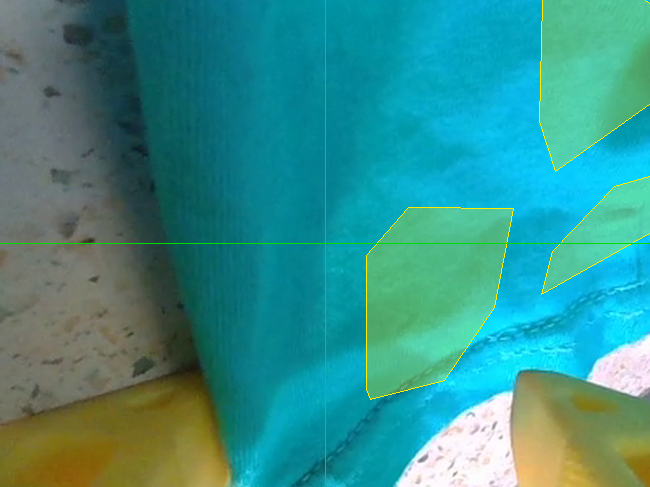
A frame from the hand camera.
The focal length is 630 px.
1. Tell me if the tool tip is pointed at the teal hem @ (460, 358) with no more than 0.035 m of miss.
yes
